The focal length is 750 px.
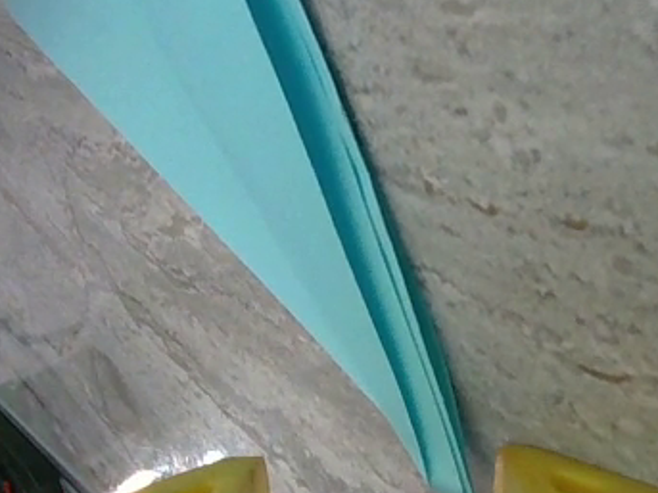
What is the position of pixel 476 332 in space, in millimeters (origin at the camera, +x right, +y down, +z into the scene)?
(18, 10, 89)

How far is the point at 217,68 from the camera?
105 mm

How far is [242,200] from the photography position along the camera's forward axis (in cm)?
11.6

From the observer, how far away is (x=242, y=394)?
151mm

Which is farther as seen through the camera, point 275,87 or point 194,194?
point 194,194

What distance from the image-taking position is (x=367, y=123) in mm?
88

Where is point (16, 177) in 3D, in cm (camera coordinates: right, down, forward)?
(-8.6, -1.9, 21.0)

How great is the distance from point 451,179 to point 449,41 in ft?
0.05

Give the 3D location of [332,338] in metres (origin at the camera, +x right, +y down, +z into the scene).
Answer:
(0.001, 0.013, 0.112)

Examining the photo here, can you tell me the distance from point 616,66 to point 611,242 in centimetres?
1.7

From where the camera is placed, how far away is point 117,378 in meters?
0.21

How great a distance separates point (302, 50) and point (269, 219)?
0.03 metres

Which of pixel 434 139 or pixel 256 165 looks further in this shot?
pixel 256 165

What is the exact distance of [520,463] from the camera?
85 mm

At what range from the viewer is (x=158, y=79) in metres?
0.12

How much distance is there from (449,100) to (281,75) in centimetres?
2.7

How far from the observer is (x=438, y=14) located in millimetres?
72

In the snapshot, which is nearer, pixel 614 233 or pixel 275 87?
pixel 614 233

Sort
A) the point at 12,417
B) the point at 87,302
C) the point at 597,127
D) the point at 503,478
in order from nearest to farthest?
the point at 597,127 < the point at 503,478 < the point at 87,302 < the point at 12,417

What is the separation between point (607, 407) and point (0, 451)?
0.40 m

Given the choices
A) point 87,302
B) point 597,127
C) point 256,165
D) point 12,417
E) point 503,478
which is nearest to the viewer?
point 597,127

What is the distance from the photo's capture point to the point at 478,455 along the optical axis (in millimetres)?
99

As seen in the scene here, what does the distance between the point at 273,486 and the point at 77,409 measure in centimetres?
13.6
